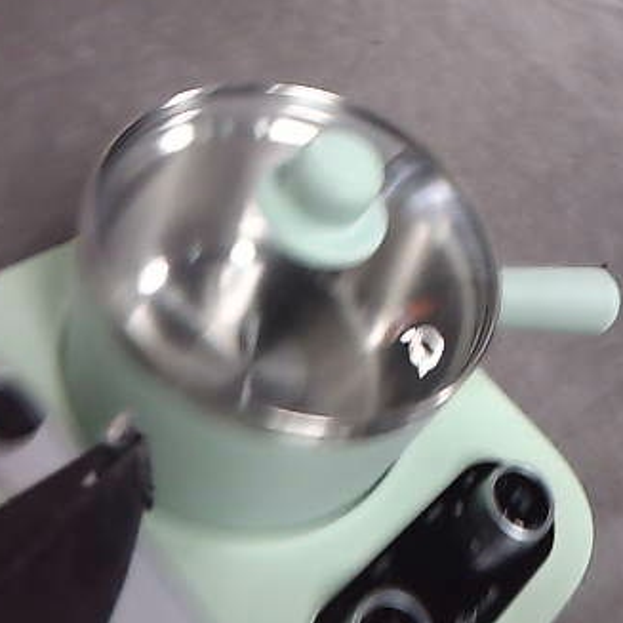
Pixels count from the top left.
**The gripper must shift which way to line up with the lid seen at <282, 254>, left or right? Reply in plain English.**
Left, that's it.

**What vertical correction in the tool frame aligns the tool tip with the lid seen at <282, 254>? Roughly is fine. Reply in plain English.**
Move the gripper 4 centimeters down.

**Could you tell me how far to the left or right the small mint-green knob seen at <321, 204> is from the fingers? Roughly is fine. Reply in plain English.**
Roughly 3 centimeters left.

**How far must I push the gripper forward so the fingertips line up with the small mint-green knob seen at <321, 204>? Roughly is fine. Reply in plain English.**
18 centimeters.

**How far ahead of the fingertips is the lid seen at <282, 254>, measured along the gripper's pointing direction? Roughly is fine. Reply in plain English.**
Looks like 17 centimeters.

